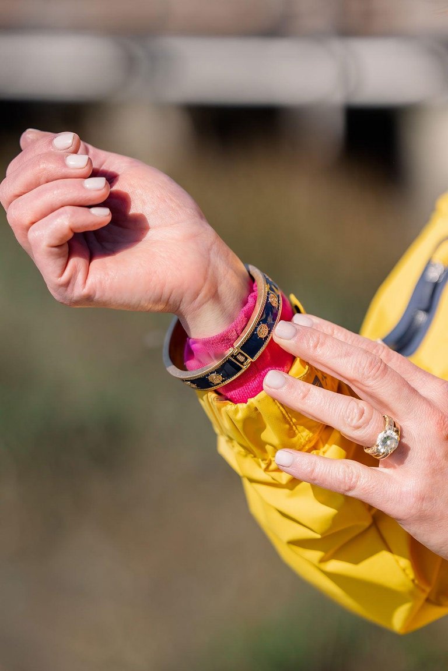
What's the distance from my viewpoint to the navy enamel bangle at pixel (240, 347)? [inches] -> 17.1 inches from the camera.
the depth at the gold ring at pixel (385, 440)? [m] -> I'd estimate 0.412 metres.
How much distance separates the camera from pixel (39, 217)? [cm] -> Its depth is about 39.4 centimetres.
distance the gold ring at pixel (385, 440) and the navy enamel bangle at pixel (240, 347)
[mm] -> They're about 84 millimetres apart.
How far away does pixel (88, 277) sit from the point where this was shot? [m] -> 0.409 metres.
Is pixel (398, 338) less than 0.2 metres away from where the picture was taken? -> no
